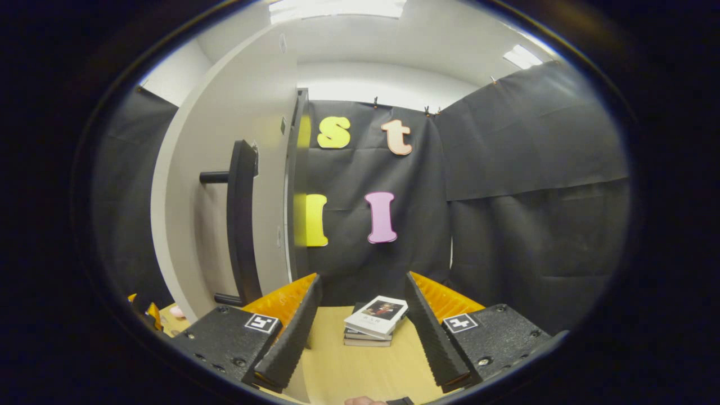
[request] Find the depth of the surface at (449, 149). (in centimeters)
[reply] roughly 92.0 cm
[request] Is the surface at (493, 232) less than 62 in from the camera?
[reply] yep
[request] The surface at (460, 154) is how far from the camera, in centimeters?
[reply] roughly 84.8 cm
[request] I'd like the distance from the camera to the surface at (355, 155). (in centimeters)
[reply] roughly 97.5 cm
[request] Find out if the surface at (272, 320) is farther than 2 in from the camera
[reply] yep
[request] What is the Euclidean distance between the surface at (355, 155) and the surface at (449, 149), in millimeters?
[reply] roughly 551 mm
